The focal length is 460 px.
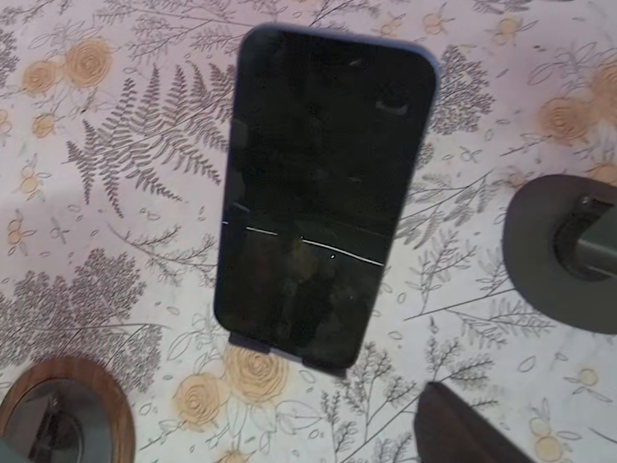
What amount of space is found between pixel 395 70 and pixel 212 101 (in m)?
0.189

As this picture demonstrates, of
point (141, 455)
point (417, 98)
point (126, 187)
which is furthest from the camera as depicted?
point (126, 187)

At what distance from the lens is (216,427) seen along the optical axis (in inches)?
11.52

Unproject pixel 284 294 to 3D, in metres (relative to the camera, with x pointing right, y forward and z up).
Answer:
(-0.013, 0.221, -0.026)

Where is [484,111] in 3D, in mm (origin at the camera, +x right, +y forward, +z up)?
(110, 329, 76)

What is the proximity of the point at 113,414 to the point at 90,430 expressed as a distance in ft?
0.051

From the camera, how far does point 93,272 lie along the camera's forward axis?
0.978 ft

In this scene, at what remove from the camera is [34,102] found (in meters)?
0.310

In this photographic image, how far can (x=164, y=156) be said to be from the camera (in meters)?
0.312

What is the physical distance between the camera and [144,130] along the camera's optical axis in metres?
0.313

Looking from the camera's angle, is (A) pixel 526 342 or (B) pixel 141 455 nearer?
(B) pixel 141 455

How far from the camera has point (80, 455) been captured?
10.70 inches

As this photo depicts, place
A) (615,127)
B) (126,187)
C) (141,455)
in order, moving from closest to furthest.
(141,455) → (126,187) → (615,127)

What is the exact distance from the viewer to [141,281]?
0.984ft

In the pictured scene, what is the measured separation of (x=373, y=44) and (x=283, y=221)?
77mm

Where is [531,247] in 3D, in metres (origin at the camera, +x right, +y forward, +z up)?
(0.125, 0.318, -0.005)

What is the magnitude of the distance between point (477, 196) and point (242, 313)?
0.171 meters

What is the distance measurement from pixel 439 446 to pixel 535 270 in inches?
9.43

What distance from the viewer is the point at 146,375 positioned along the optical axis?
293 millimetres

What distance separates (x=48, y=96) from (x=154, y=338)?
190mm

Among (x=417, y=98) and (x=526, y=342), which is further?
(x=526, y=342)

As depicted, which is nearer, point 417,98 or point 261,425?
point 417,98

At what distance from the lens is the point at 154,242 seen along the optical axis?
0.997ft
